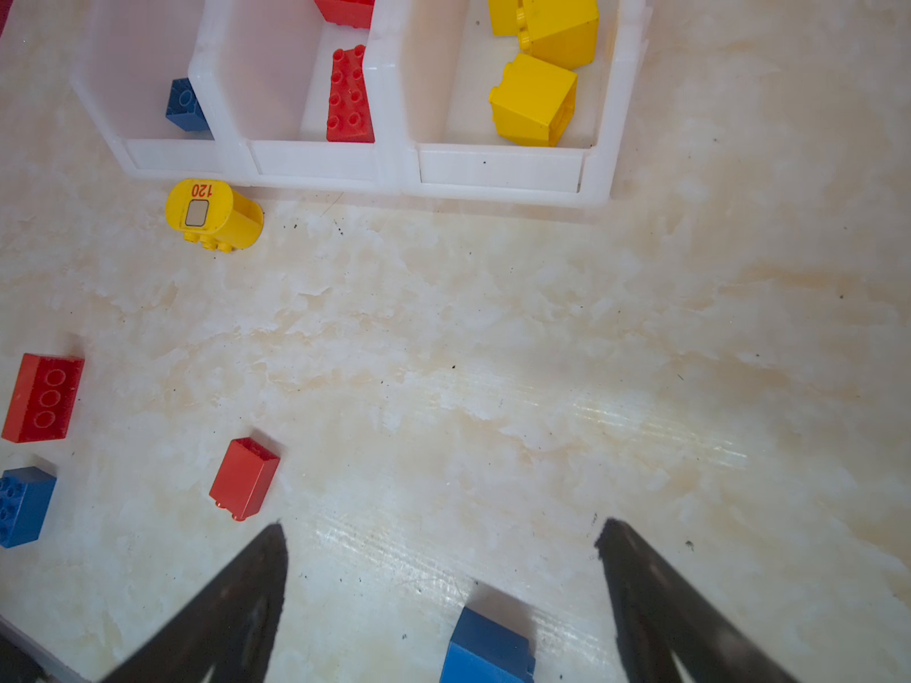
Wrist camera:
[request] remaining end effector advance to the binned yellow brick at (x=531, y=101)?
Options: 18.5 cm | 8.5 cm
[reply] 18.5 cm
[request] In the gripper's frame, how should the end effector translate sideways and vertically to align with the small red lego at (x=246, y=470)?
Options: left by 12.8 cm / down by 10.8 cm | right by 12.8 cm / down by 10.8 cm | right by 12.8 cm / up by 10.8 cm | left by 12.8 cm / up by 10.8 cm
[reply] left by 12.8 cm / down by 10.8 cm
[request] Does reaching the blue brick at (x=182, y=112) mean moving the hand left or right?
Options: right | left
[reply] left
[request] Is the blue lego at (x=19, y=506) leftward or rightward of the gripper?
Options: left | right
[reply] left
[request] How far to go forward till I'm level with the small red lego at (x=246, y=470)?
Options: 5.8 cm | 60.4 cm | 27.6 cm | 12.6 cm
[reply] 12.6 cm
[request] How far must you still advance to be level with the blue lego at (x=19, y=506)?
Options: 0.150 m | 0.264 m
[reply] 0.150 m
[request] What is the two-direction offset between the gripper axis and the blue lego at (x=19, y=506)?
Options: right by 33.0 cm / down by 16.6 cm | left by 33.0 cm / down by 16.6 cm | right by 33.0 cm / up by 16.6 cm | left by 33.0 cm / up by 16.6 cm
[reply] left by 33.0 cm / down by 16.6 cm
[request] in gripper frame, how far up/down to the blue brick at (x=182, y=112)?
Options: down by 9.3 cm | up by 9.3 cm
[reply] up by 9.3 cm
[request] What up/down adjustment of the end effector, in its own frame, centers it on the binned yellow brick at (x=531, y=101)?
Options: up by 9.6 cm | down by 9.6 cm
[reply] up by 9.6 cm
